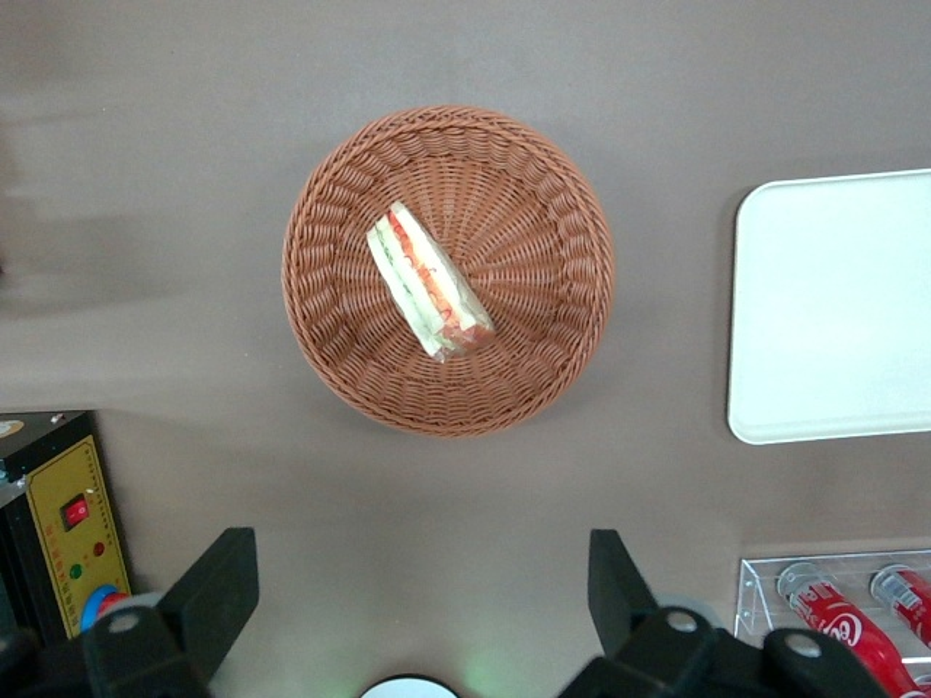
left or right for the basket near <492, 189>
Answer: right
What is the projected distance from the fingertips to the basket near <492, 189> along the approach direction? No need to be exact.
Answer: roughly 380 mm
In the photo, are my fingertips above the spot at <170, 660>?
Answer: yes
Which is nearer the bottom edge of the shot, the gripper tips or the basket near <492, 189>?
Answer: the gripper tips
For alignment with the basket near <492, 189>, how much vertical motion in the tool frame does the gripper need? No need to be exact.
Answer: up 144 mm
